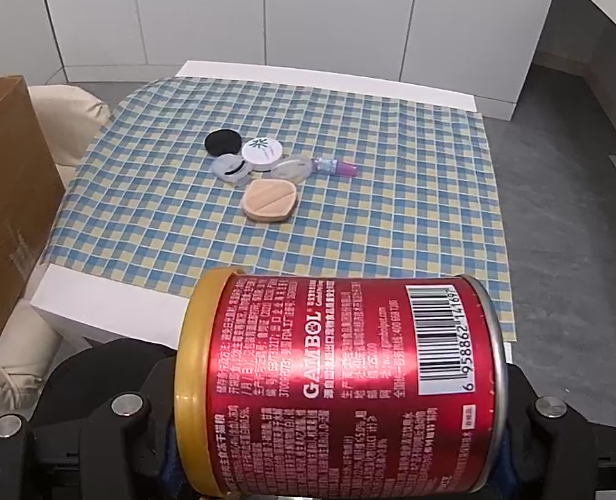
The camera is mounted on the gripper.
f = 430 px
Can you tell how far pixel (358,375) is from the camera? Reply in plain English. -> From where the picture was taken, pixel (358,375) is about 3.0in away.
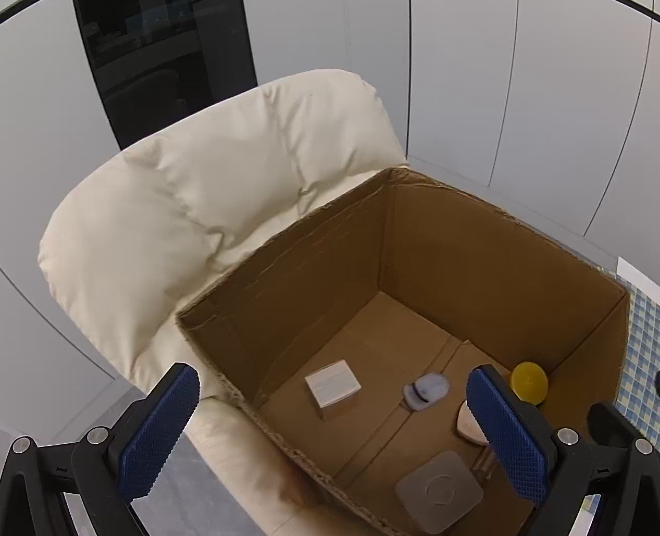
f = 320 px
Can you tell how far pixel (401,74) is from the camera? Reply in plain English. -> From where the picture was taken, pixel (401,74) is about 44.2in away.
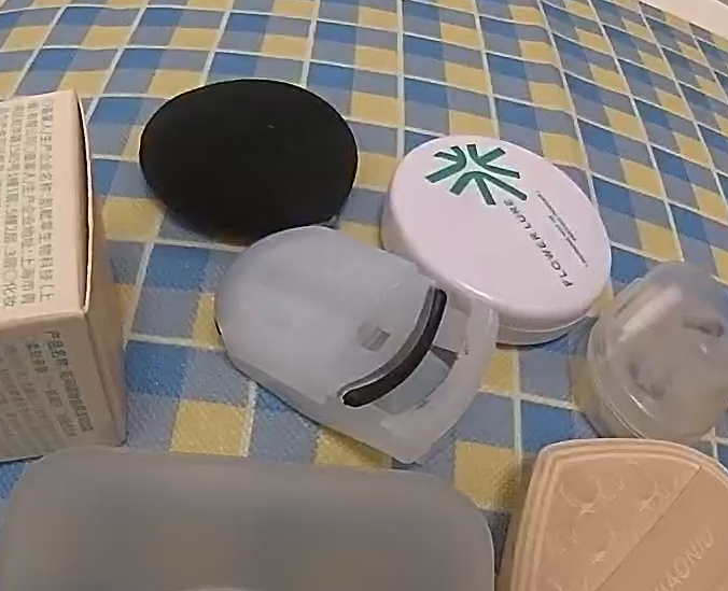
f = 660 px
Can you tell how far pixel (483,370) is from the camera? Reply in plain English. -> From where the picture was taken, pixel (483,370) is about 5.3in away.
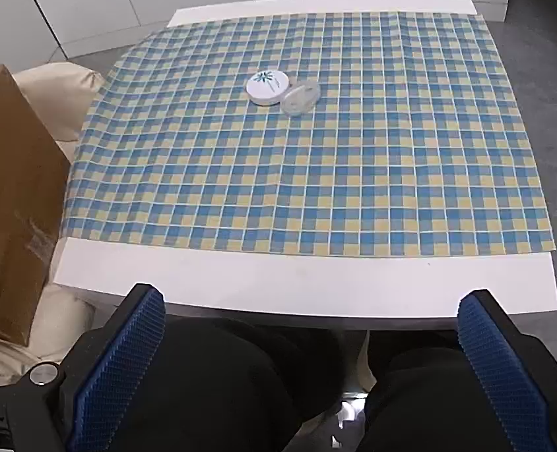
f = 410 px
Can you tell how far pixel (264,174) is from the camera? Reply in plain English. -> From where the picture was taken, pixel (264,174) is about 18.0in away.
